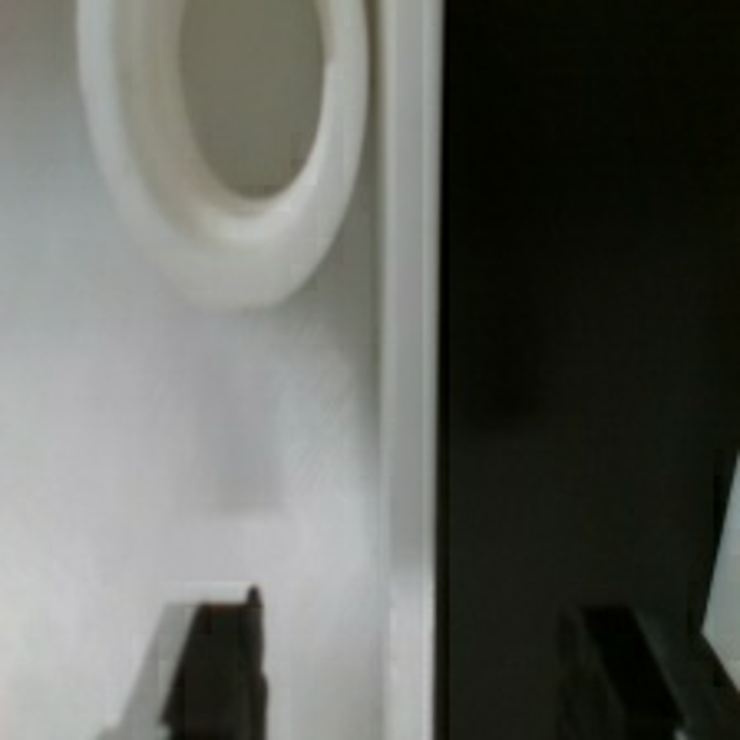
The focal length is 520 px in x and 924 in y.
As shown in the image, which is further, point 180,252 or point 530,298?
point 530,298

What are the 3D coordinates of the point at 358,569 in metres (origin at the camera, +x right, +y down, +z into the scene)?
(-0.003, 0.024, 0.106)

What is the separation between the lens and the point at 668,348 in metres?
0.104

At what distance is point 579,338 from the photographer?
102mm

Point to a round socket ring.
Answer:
(232, 150)

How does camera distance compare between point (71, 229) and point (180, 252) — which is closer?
point (180, 252)

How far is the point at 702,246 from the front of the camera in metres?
0.101

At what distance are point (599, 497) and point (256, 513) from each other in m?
0.070

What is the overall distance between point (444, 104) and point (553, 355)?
3.5 centimetres

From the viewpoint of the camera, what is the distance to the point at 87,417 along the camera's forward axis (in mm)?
96

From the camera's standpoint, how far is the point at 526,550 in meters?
0.110

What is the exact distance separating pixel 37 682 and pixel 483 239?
10.1 cm

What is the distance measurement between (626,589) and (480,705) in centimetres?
3.5

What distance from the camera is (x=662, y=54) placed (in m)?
0.094

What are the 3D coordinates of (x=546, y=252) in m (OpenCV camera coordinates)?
(0.032, -0.012, 0.099)

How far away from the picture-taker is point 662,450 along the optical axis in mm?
108

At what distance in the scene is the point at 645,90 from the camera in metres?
0.095

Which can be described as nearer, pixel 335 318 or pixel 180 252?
pixel 180 252
